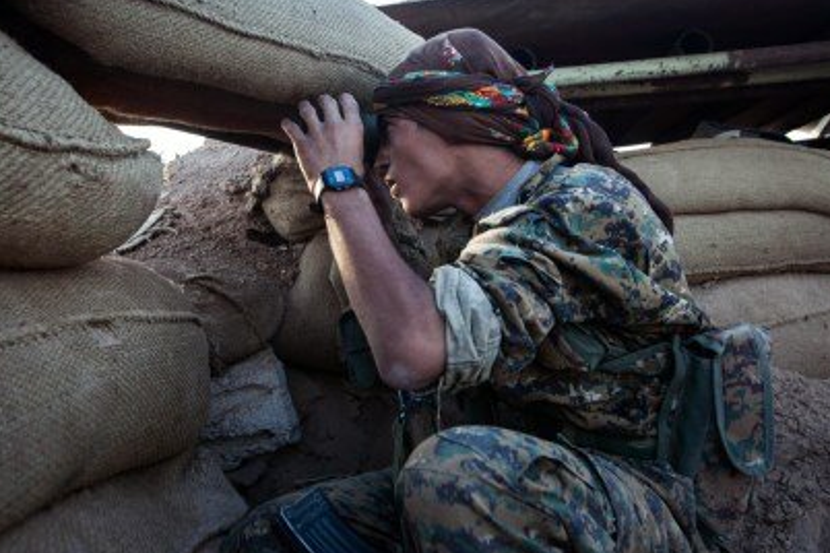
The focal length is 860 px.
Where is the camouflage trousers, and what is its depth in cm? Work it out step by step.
Pixel: (502, 521)
Edges: (230, 533), (692, 521)
Apparent size = √((692 - 230)² + (533 - 521)²) = 462 px
Physical size ≈ 60.1 cm
Distance from the camera = focal length × physical size / apparent size = 860 × 60.1 / 462 = 111.9 cm
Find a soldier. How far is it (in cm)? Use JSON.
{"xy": [523, 347], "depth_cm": 115.1}
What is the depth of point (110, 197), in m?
1.154
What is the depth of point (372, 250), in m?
1.248
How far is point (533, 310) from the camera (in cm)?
114.3
